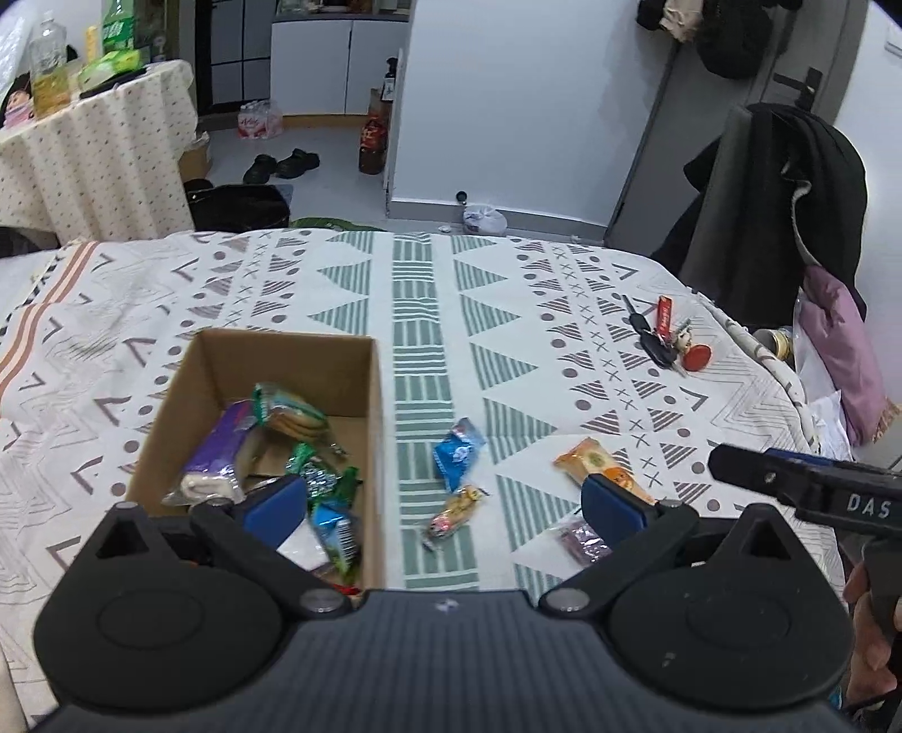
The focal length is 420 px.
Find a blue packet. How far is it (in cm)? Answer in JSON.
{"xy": [455, 454], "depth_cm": 34.5}
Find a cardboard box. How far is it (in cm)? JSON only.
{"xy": [333, 370], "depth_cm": 34.1}
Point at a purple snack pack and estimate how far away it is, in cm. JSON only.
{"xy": [217, 469], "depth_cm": 26.1}
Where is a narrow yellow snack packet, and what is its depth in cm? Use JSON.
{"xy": [587, 459], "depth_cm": 36.7}
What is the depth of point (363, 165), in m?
1.796
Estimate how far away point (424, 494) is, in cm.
34.6
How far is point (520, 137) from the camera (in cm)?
136.7
